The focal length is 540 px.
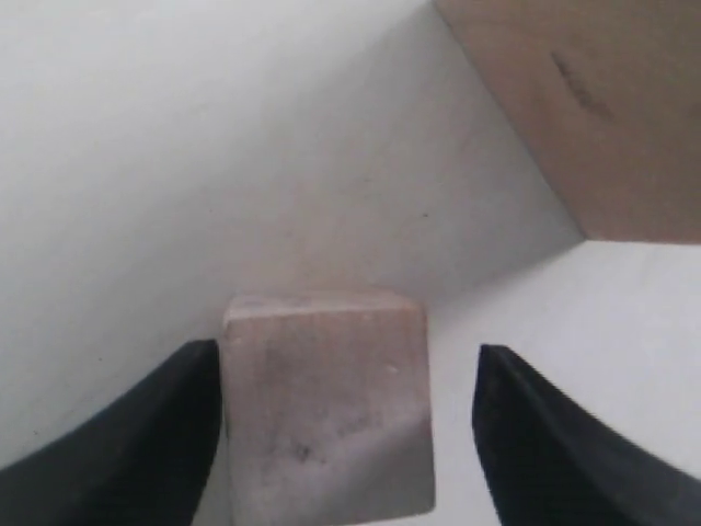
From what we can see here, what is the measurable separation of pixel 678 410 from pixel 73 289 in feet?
0.539

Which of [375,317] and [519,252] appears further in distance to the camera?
[519,252]

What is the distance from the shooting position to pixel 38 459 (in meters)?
0.071

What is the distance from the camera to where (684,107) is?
0.311 feet

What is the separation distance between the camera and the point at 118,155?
12.8 cm

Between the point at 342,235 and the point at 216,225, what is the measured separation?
1.23 inches

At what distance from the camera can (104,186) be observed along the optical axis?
128 millimetres

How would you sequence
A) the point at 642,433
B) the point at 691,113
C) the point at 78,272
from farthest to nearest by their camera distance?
the point at 642,433 → the point at 78,272 → the point at 691,113

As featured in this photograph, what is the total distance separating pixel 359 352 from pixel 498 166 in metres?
0.073

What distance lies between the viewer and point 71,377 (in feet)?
0.418

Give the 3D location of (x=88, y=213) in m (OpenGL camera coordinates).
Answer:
(-0.061, 0.006, -0.127)

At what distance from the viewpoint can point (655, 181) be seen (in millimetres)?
112

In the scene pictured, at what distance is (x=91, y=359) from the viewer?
12.8 cm

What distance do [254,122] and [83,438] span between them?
0.081 metres

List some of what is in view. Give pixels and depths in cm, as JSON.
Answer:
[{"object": "small cube", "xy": [325, 407], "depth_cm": 9.5}]

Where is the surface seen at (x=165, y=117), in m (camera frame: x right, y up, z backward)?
(-0.044, 0.029, -0.130)

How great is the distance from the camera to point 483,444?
11.2 centimetres

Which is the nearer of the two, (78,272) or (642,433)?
(78,272)
